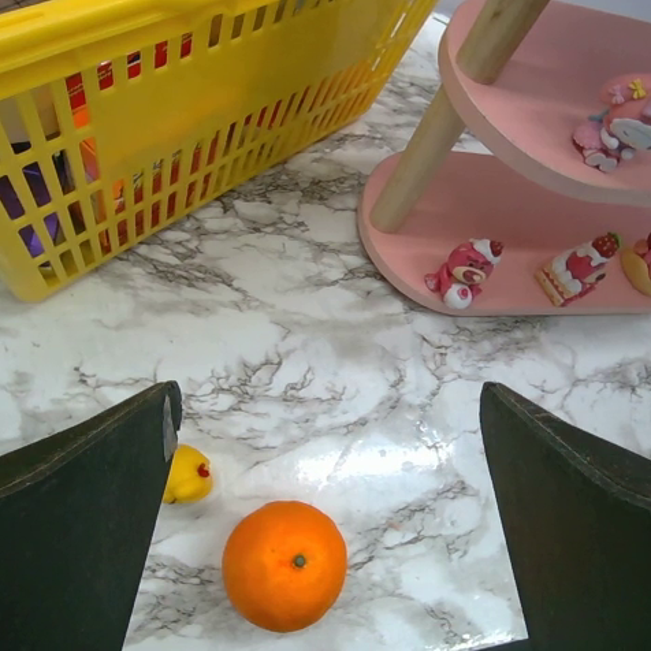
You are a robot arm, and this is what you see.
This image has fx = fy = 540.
> Which way should a virtual pan shift the view, right or left, so that the red toy at x=471, y=264 drifts toward the centre?
right
> Which side of the frame should the arm head for if it wants to touch the red toy at x=471, y=264: left or right?
right
> Which half of the photo, left or right, would you crop off to get rid of the small yellow duck toy at x=190, y=483?
left
> If the photo is revealed on screen with a downward wipe, which of the orange ball or the red toy at x=471, y=264 shows up first?
the red toy
